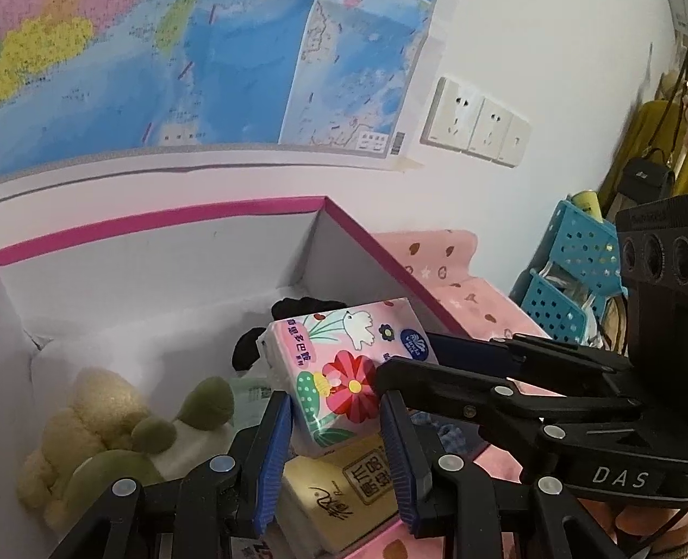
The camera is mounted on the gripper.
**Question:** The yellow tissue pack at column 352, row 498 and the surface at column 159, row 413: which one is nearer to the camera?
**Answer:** The yellow tissue pack at column 352, row 498, it seems.

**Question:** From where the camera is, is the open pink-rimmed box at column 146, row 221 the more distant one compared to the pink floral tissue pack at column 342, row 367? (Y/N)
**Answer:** Y

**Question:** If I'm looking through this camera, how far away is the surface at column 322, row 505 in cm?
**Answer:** The camera is 13.0 cm from the surface at column 322, row 505.

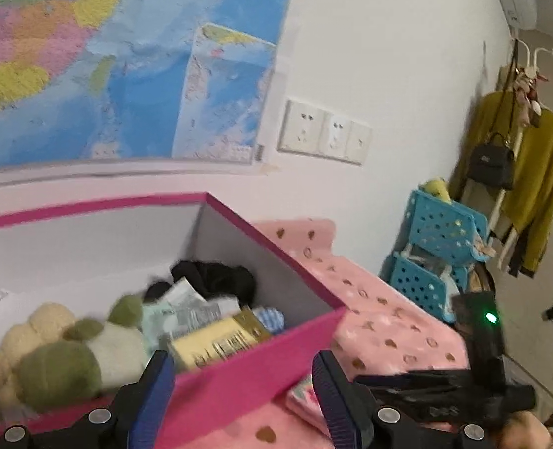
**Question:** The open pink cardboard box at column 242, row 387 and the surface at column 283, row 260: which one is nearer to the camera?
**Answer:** The open pink cardboard box at column 242, row 387, it seems.

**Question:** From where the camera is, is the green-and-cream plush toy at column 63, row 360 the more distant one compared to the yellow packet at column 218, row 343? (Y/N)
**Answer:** N

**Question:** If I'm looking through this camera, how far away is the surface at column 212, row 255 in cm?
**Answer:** The camera is 38.9 cm from the surface at column 212, row 255.

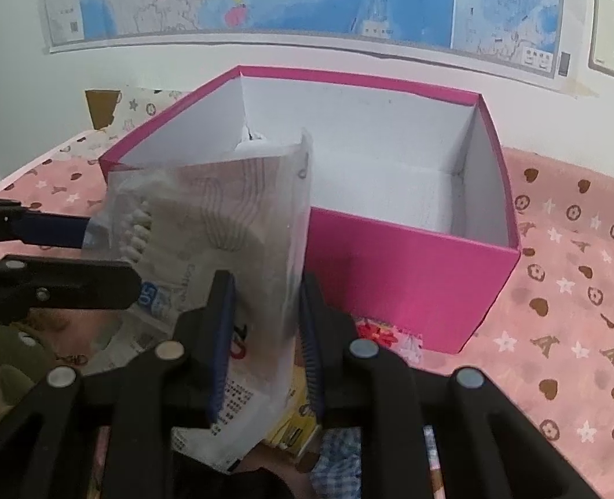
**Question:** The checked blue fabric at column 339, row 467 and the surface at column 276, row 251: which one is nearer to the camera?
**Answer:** The surface at column 276, row 251, it seems.

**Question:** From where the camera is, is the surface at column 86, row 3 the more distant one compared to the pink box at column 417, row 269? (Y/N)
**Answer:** Y

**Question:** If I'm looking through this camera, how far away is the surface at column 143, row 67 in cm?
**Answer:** The camera is 48.8 cm from the surface at column 143, row 67.

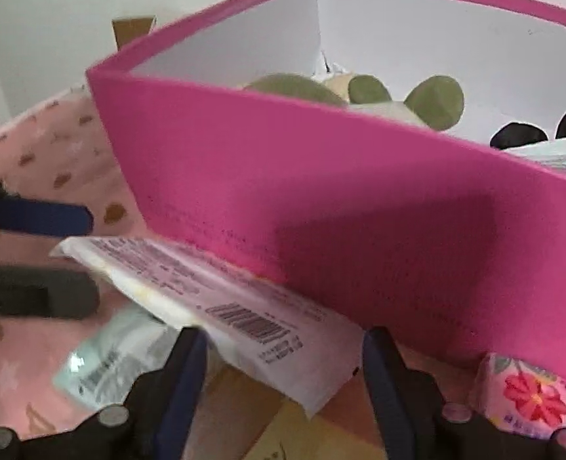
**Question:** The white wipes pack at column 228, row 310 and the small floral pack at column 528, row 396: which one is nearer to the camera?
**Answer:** The small floral pack, it seems.

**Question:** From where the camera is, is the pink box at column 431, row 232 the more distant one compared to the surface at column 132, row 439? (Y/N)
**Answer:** Y

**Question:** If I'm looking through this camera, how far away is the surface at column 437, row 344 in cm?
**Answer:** The camera is 15.4 cm from the surface at column 437, row 344.

